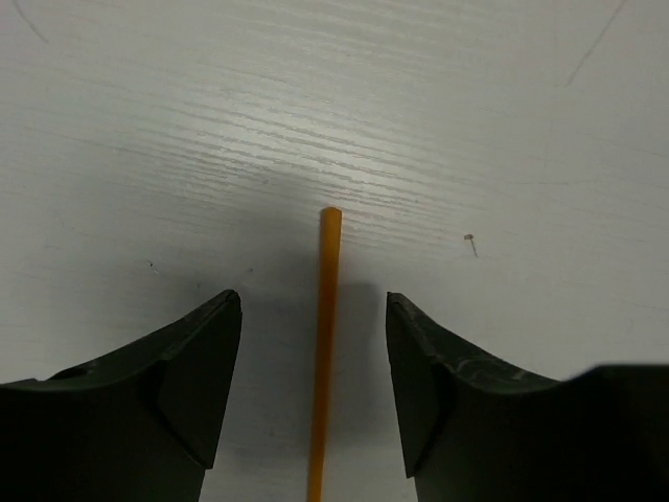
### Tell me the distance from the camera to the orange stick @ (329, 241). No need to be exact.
6 in

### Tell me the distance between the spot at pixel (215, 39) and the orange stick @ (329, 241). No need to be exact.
3 in

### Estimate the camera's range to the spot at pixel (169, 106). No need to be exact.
6 in

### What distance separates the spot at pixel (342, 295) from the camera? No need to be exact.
7 in

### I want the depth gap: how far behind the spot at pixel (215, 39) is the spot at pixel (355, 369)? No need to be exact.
1 in

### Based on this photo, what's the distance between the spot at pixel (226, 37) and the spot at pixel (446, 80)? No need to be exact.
3 in

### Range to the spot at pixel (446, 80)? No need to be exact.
6 in

